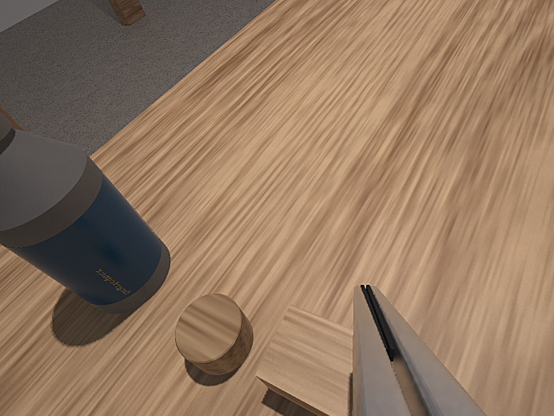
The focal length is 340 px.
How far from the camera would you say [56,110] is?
2029 millimetres

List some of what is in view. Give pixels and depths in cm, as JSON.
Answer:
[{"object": "block", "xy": [312, 364], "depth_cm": 16.7}, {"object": "bottle", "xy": [72, 221], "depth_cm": 18.4}, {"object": "cylinder", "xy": [214, 334], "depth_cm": 19.2}]

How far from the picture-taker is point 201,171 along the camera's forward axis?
32.6 cm

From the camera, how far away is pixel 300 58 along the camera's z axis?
421mm

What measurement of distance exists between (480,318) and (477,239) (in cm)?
5.2

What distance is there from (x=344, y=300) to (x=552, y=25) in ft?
1.183

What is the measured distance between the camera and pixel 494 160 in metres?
0.254

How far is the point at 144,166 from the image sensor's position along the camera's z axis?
354 millimetres

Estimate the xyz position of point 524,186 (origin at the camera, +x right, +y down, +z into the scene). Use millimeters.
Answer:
(169, -15, 235)

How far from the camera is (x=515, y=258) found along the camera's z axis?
205 mm

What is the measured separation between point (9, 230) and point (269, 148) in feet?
0.684

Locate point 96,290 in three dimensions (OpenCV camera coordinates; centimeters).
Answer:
(-11.5, 5.3, 22.1)

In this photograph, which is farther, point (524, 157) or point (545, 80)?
point (545, 80)

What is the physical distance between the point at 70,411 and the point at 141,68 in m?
2.269

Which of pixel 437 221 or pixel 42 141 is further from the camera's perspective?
pixel 437 221

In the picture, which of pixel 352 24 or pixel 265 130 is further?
pixel 352 24

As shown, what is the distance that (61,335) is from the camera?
0.247 meters

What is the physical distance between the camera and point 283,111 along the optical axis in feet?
1.172
